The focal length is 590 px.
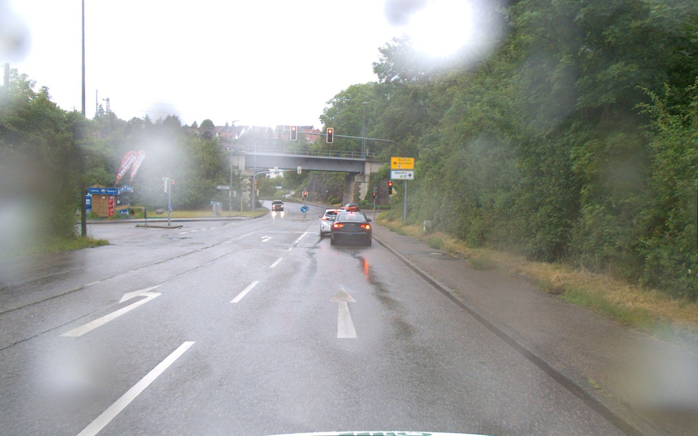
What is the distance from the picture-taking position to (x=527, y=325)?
777 cm

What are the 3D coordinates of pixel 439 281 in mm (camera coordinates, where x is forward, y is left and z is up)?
(12323, -1782, -1335)

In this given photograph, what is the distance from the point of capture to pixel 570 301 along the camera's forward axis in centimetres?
1071

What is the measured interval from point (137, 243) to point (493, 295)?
1914 centimetres

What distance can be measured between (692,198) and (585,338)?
12.1 ft

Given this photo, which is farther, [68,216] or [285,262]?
[68,216]

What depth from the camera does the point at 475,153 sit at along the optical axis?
68.1 ft

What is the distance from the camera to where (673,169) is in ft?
31.5

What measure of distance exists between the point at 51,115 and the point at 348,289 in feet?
44.5

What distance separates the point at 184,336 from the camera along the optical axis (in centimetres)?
704

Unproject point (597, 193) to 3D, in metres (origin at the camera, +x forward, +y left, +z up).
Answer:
(12.52, -5.19, 0.42)

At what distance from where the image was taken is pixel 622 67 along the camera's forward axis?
11.1 m

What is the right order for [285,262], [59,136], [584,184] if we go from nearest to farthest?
[584,184], [285,262], [59,136]

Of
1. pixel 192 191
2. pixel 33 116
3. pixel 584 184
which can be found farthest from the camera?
pixel 192 191

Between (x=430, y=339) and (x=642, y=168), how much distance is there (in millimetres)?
6926

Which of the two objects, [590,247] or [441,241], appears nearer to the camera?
[590,247]

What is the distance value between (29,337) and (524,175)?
42.9 feet

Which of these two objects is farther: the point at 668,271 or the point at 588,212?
the point at 588,212

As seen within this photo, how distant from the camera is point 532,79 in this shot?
14.5 m

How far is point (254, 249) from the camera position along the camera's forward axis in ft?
71.6

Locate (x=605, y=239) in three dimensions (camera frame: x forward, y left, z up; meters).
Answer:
(11.86, -5.06, -0.48)

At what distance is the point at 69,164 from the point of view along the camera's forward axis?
75.5 ft

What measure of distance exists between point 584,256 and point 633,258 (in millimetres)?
2759
